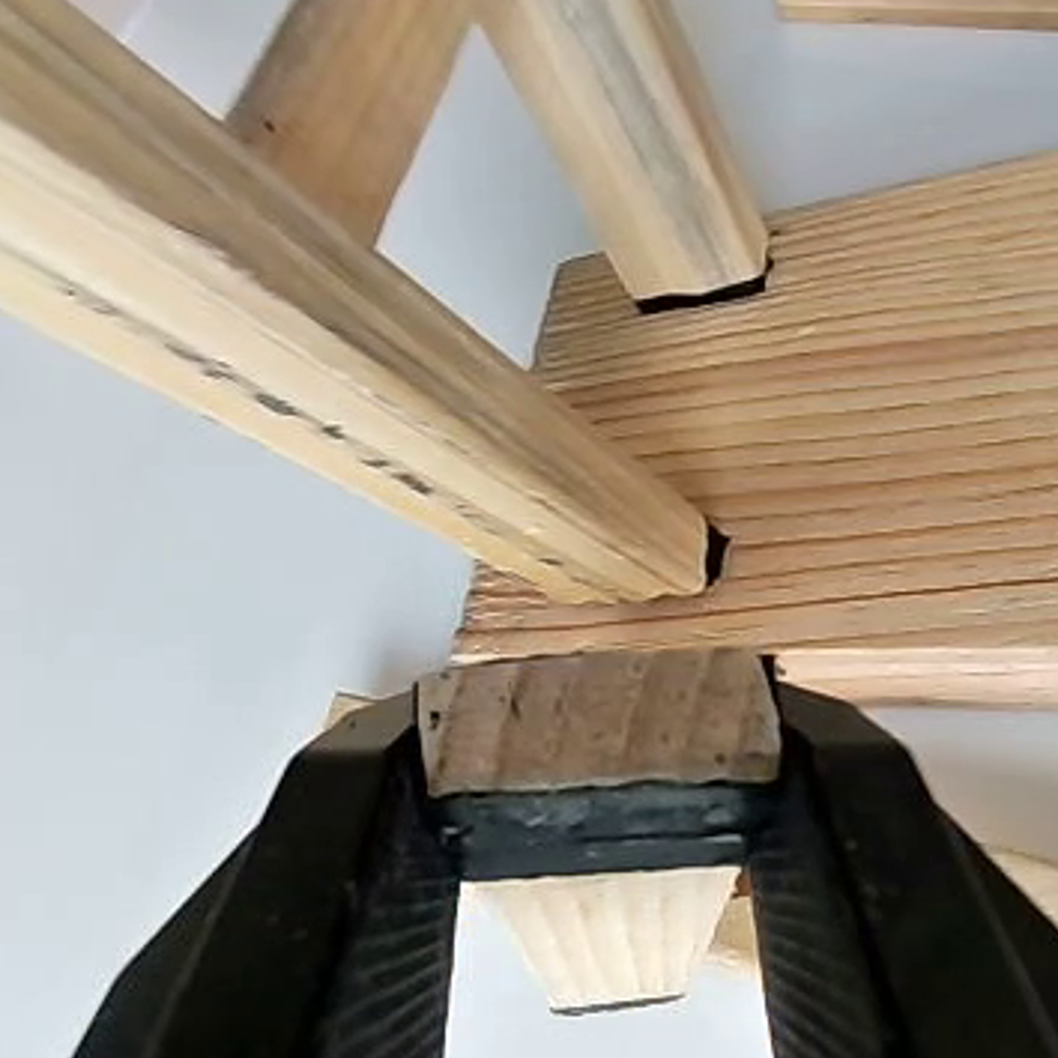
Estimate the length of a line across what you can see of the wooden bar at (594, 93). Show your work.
Actual size ≈ 3.5 cm
Endpoints: (538, 118), (688, 52)
Size in pixels = √((688 - 538)² + (118 - 52)²) = 164 px
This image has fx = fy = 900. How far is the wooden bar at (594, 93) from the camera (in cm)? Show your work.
Depth = focal length × actual size / size in pixels = 900 × 3.5 / 164 = 19.2 cm
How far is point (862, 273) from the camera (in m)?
0.221
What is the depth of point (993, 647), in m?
0.167
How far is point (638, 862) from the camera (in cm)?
8.9
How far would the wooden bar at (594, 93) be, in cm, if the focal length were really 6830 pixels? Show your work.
Depth = focal length × actual size / size in pixels = 6830 × 3.5 / 164 = 145.8 cm
